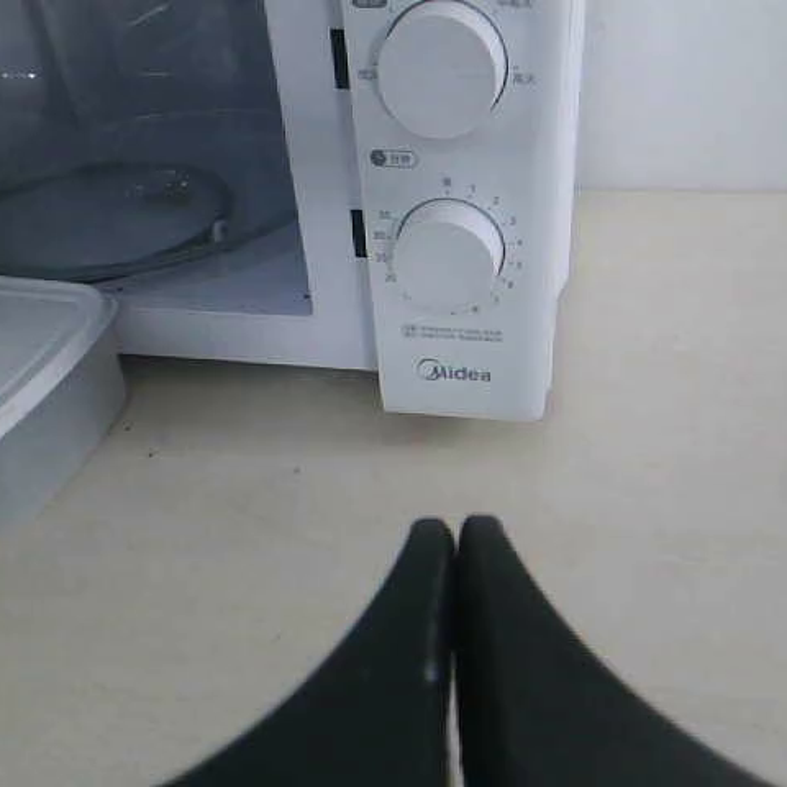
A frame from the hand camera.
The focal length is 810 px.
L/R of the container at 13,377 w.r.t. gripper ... left
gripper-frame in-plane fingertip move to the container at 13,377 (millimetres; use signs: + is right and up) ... (-190, -58)
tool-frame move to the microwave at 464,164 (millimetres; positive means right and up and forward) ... (4, 34, 217)
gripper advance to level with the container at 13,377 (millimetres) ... 228
